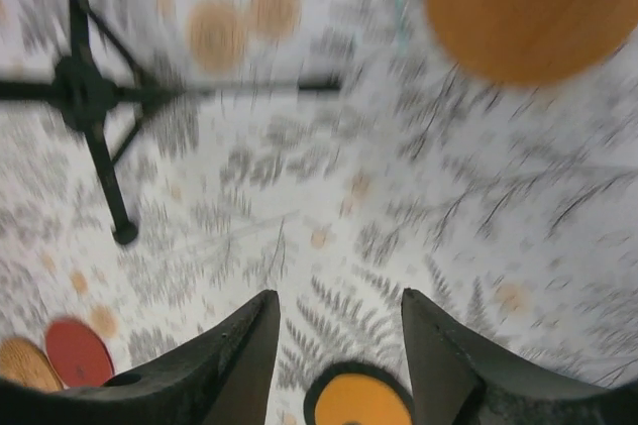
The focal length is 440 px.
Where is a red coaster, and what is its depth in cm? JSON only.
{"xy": [78, 354], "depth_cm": 38.8}
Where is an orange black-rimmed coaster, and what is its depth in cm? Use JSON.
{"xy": [357, 405], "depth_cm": 27.5}
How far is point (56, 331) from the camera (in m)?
0.39
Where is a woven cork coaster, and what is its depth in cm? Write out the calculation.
Position in the image: (524, 41)
Opposite edges: (439, 42), (623, 42)
Size in pixels = 623 − 439 = 184 px
Real size ≈ 7.3 cm
Distance from the camera = focal length × real size / size in pixels = 440 × 7.3 / 184 = 17.5 cm
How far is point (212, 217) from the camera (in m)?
0.28
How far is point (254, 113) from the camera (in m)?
0.25
